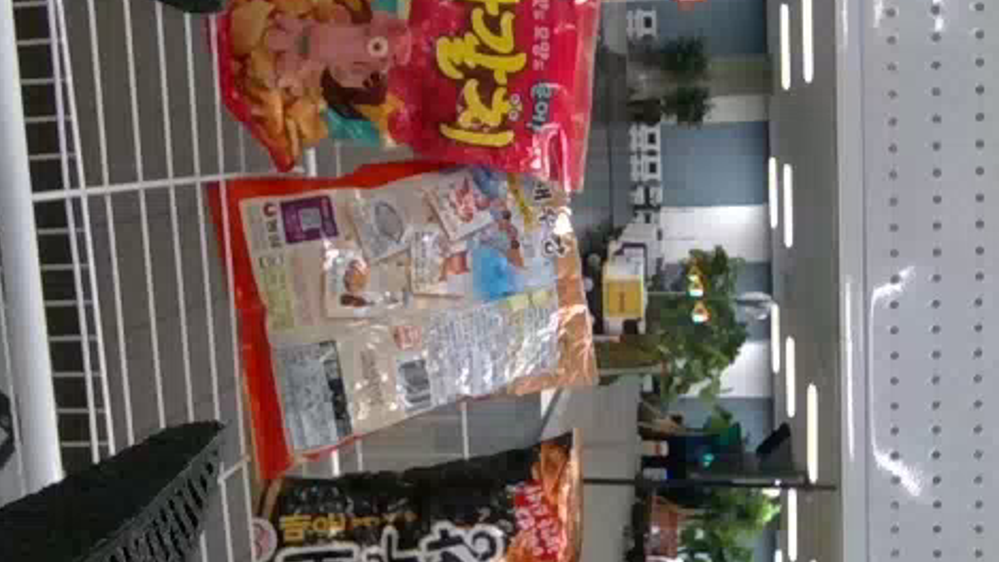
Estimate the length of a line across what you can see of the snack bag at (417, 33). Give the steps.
True span ~ 21.2 cm
Endpoints: (220, 22), (594, 44)
Span in the image = sqrt((594 - 220)**2 + (44 - 22)**2) = 375 px
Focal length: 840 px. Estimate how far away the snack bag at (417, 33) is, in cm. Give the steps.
Depth = focal length * true span / span in the image = 840 * 21.2 / 375 = 47.5 cm
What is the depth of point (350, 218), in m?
0.482
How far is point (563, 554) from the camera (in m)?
0.514
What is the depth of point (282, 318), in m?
0.460
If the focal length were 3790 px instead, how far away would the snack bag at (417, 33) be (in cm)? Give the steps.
Depth = focal length * true span / span in the image = 3790 * 21.2 / 375 = 214.3 cm
